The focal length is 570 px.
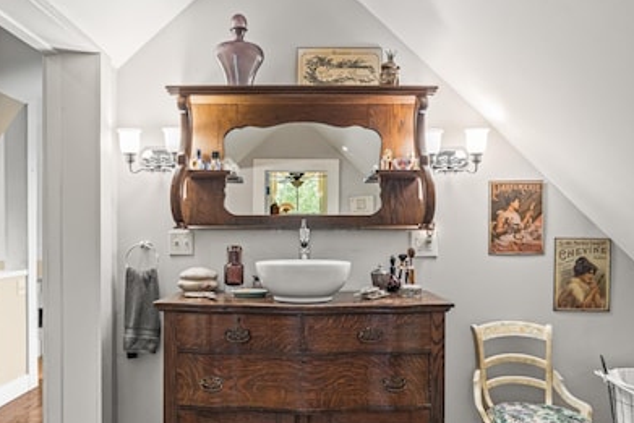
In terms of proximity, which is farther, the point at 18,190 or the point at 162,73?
the point at 18,190

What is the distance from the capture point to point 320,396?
2202 millimetres

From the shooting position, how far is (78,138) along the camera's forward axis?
2507 millimetres

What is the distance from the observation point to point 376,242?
2.78 metres

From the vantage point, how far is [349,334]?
221 centimetres

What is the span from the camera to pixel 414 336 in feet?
7.29

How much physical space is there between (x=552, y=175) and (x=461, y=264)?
59 centimetres

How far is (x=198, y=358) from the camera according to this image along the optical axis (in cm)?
220

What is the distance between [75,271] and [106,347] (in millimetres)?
378

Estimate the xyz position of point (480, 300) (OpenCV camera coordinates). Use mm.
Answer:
(793, 436, 2784)

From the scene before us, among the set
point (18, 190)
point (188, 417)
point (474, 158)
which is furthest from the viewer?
point (18, 190)

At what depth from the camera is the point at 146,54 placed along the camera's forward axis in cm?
278

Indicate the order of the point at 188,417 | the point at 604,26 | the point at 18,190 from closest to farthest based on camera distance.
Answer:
the point at 604,26 → the point at 188,417 → the point at 18,190

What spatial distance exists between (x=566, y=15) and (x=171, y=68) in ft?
5.95

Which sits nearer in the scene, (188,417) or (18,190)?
(188,417)

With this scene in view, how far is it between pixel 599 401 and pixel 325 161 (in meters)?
1.76

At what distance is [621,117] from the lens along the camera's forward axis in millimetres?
1847

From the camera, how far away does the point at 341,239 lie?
2777 mm

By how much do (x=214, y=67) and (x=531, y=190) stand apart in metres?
1.64

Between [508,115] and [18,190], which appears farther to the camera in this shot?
[18,190]

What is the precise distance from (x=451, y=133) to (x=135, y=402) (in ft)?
6.62

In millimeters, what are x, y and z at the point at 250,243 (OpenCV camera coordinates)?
(-326, 160, 2767)

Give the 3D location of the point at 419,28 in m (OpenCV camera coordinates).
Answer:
(0.45, -0.80, 2.56)
